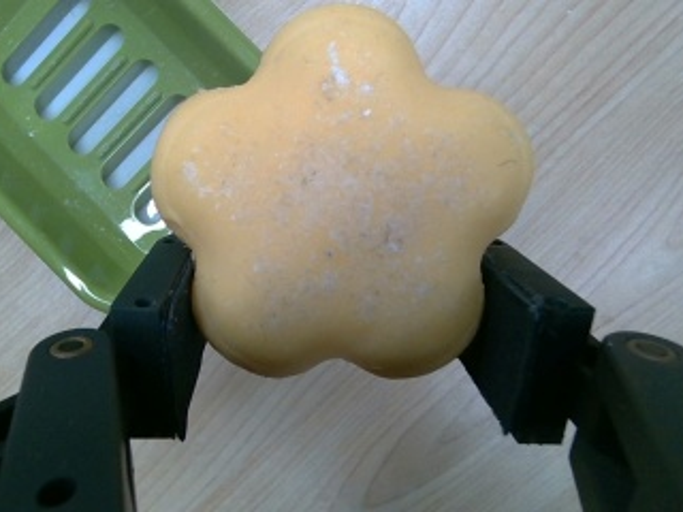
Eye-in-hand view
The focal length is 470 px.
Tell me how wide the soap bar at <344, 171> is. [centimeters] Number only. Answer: 6.2
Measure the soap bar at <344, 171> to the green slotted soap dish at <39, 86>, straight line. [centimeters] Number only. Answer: 14.4
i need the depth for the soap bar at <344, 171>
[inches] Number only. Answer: 2.8
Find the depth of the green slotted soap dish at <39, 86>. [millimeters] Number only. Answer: 167
